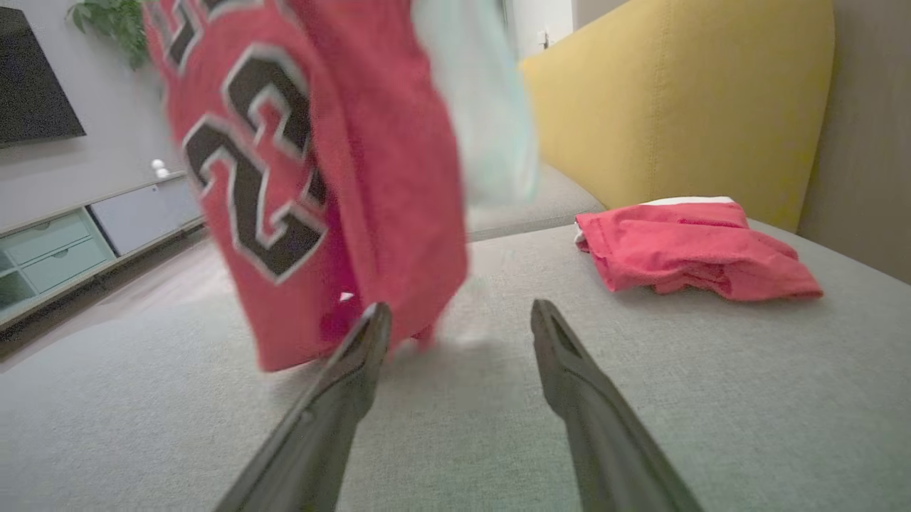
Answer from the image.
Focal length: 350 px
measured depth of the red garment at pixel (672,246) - 28 cm
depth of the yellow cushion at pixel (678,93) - 52 cm
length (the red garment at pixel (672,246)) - 16 cm
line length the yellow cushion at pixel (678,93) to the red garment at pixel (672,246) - 39 cm
